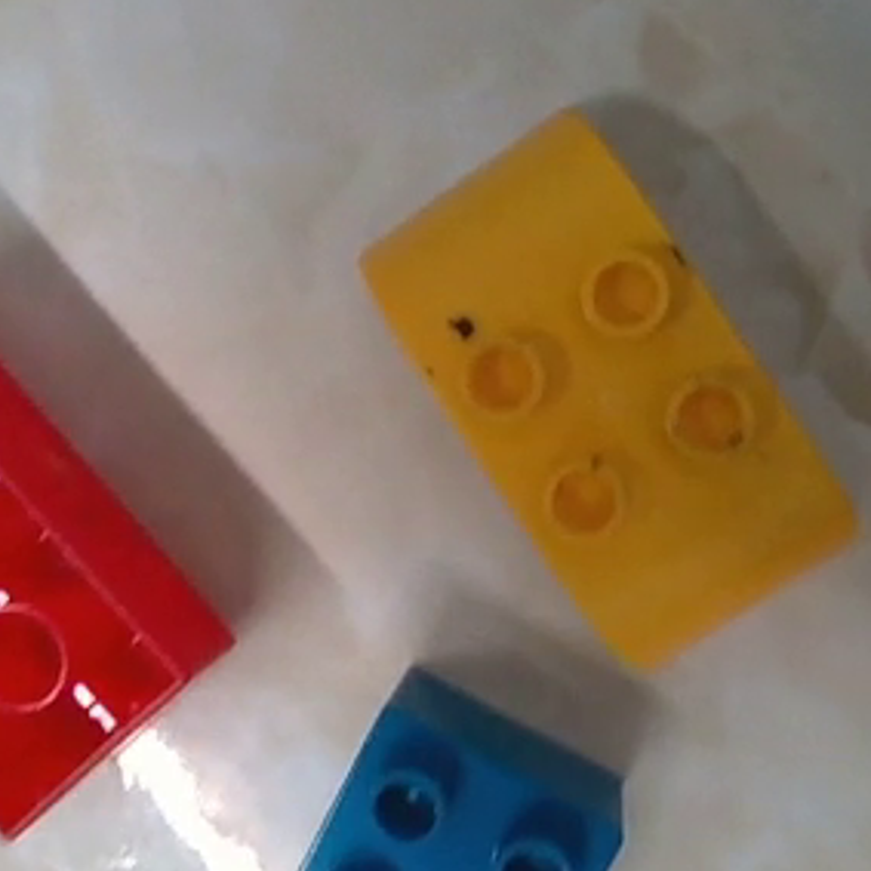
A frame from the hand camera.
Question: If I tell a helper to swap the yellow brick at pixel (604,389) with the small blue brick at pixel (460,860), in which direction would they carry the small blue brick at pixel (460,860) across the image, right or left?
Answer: right

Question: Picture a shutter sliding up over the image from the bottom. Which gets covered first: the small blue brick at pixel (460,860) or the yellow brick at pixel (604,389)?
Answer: the small blue brick

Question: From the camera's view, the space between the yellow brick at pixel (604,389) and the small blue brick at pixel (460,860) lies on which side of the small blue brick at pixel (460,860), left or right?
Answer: right

